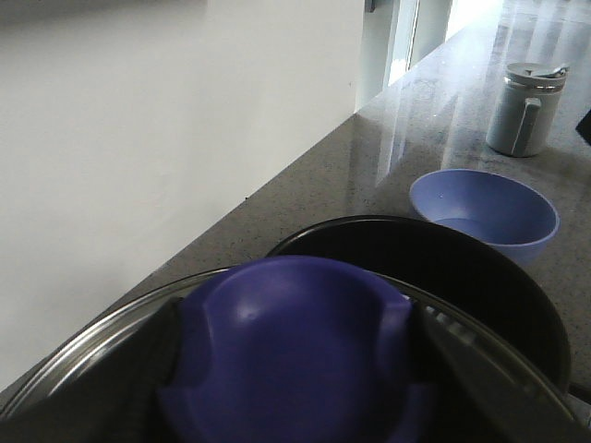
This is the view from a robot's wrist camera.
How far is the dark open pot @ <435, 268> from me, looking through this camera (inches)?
13.1 inches
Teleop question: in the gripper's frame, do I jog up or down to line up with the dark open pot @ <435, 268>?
down
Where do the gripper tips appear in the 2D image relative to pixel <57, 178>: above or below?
below
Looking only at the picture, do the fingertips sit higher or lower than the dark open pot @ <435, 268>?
lower
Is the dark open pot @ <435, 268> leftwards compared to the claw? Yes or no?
no
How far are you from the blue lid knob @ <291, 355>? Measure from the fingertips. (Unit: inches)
0.7 inches
